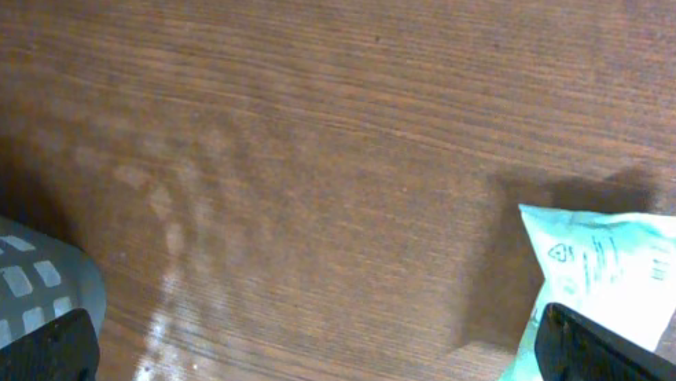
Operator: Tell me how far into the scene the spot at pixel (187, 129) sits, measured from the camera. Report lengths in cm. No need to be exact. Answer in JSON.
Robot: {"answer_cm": 29}
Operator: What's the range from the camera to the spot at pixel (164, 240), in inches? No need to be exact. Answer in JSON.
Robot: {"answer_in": 12}
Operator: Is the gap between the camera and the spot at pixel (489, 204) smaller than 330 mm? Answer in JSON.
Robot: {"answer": true}
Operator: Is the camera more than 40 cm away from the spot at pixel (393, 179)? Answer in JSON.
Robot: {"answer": false}
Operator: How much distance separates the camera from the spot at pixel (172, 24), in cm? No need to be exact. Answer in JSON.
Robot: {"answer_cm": 29}
